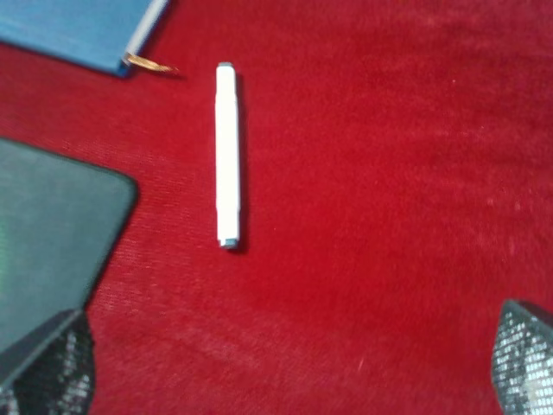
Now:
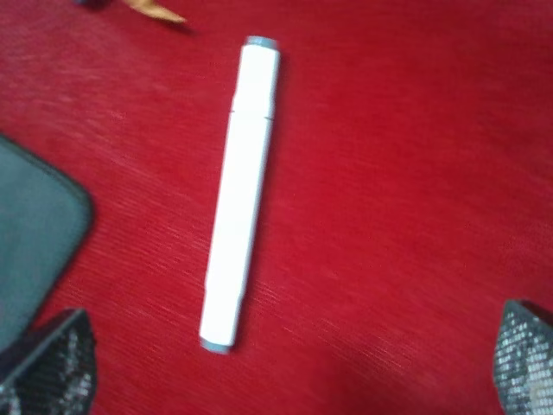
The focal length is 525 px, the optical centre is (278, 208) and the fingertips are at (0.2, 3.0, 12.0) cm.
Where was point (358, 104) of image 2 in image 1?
[289, 87]
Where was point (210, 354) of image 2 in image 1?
[227, 259]
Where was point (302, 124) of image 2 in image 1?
[259, 106]
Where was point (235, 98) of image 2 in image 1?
[216, 96]
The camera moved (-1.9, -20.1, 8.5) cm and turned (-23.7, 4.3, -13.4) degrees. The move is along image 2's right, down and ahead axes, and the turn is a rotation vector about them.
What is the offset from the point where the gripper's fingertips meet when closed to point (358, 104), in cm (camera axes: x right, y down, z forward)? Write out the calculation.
In image 1: (289, 87)
Lens distortion: small
Without the rotation = (289, 87) rotated by (23.7, -4.3, 13.4) degrees = (310, -178)
Shift in y = -178 - 104 = -282 px
Pixels from centre = -178 - 208 = -386 px
Depth = (focal length * move down - pixels from centre * move ahead) / shift = (525 * (-20.1) - (-386) * 8.5) / (-282) = (-10552.5 - (-3281)) / (-282) = -7271.5 / (-282) = 25.8 cm
Right of the camera = (x - centre x) * depth / focal length = (358 - 278) * 25.8 / 525 = 3.9 cm
Down from the camera = (y - centre y) * depth / focal length = (104 - 208) * 25.8 / 525 = -5.1 cm
From the fingertips = (right, down, depth) - fingertips = (3.9, -5.1, 25.8) - (0.2, 3.0, 12.0) = (3.7, -8.1, 13.8) cm
Would closing now pinch that exact spot? no
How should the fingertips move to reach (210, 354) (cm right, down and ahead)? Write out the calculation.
In image 1: (227, 259)
Lens distortion: small
Without the rotation = (227, 259) rotated by (23.7, -4.3, 13.4) degrees = (198, 18)
Shift in y = 18 - 354 = -336 px
Pixels from centre = 18 - 208 = -190 px
Depth = (focal length * move down - pixels from centre * move ahead) / shift = (525 * (-20.1) - (-190) * 8.5) / (-336) = (-10552.5 - (-1615)) / (-336) = -8937.5 / (-336) = 26.6 cm
Right of the camera = (x - centre x) * depth / focal length = (210 - 278) * 26.6 / 525 = -3.4 cm
Down from the camera = (y - centre y) * depth / focal length = (354 - 208) * 26.6 / 525 = 7.4 cm
From the fingertips = (right, down, depth) - fingertips = (-3.4, 7.4, 26.6) - (0.2, 3.0, 12.0) = (-3.6, 4.4, 14.6) cm
Would closing now pinch that exact spot? no
